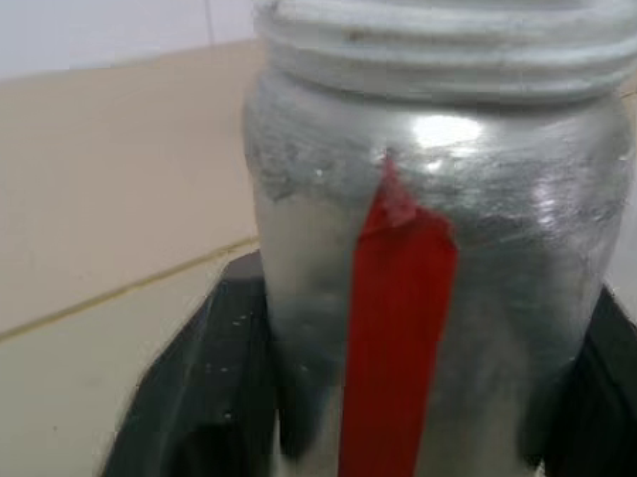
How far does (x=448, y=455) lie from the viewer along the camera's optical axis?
0.215ft

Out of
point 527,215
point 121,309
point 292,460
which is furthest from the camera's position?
point 121,309

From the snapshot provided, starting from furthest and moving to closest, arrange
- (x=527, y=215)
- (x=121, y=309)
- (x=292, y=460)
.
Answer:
(x=121, y=309), (x=292, y=460), (x=527, y=215)

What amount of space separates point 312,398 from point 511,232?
32 mm

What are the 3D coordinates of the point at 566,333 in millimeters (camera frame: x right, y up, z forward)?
(28, -11, 62)

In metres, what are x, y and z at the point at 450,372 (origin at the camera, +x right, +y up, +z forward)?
(0.014, -0.015, 0.060)

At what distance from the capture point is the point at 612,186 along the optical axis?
60mm

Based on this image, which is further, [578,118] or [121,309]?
[121,309]

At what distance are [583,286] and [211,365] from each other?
43 mm

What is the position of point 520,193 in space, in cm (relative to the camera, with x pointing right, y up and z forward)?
(2.0, 0.4, 5.4)

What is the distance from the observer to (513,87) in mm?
53

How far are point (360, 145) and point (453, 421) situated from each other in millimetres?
33

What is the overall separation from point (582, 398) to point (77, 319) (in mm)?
166

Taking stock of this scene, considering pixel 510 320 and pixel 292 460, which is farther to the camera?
pixel 292 460

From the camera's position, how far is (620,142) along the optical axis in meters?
0.06

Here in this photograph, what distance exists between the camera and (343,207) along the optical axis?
2.22 inches

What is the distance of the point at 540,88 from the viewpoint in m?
0.05

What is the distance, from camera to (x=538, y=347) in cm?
6.0

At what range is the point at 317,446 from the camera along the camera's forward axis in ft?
0.24

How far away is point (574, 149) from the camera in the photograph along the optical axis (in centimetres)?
5.6

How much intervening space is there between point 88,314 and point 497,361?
0.531ft

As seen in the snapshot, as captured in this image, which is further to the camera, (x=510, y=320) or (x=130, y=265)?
(x=130, y=265)
